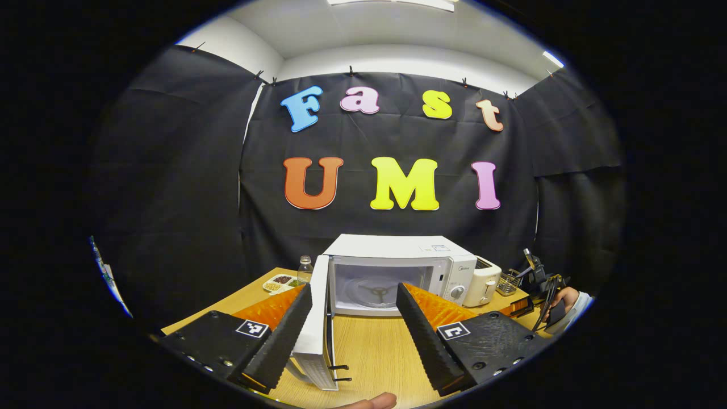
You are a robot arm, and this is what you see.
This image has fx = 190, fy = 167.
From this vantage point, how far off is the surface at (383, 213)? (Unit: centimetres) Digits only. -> 84.4
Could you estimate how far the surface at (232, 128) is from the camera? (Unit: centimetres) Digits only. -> 67.5
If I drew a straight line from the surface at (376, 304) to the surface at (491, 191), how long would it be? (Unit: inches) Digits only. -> 32.1
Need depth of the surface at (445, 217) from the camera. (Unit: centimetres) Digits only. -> 80.4
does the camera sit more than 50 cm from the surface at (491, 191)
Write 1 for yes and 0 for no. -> 1
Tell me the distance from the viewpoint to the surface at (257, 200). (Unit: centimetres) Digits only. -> 79.3
